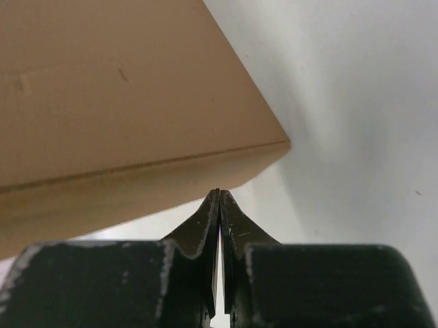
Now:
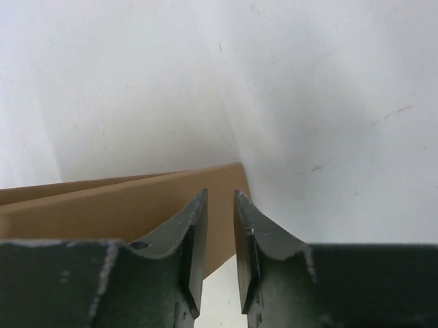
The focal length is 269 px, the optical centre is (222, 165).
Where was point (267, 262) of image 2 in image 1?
on the gripper
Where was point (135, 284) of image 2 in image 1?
on the gripper
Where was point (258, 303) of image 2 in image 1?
on the gripper
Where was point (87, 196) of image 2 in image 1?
moved
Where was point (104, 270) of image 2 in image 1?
on the gripper
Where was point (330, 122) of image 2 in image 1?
out of view
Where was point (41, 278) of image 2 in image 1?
on the gripper
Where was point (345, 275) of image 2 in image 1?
on the gripper
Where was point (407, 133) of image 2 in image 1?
out of view
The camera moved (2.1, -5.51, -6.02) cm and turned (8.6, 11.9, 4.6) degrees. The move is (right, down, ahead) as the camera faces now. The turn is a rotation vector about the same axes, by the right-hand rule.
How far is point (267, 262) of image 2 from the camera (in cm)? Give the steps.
Same point in image 1: it moves with the camera, so can't triangulate
Estimated depth ≈ 4.2 cm
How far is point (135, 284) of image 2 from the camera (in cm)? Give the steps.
Same point in image 1: it moves with the camera, so can't triangulate
Estimated depth ≈ 3.9 cm
